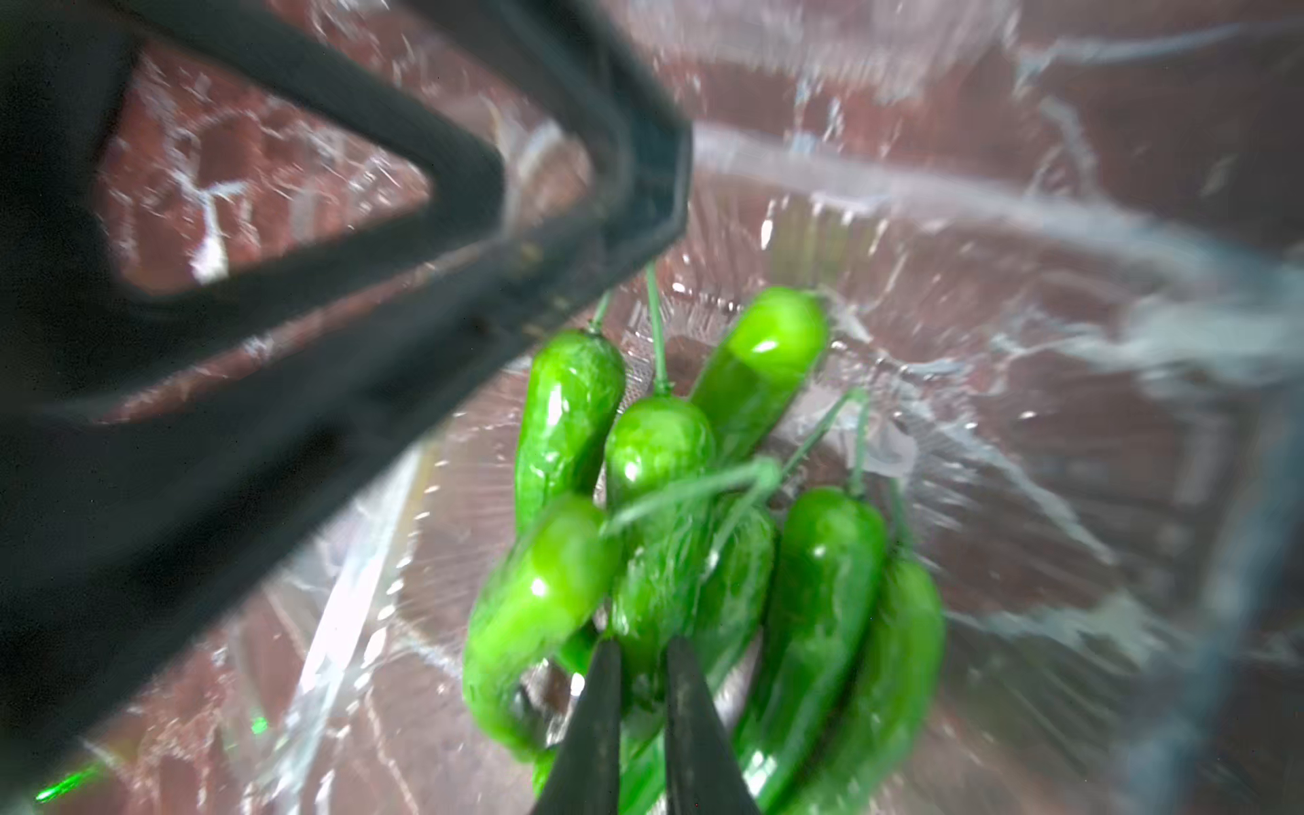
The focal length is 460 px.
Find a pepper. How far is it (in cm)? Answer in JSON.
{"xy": [758, 341], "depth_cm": 11.3}
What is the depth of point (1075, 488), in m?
0.11
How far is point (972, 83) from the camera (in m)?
0.12
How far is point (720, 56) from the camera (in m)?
0.15
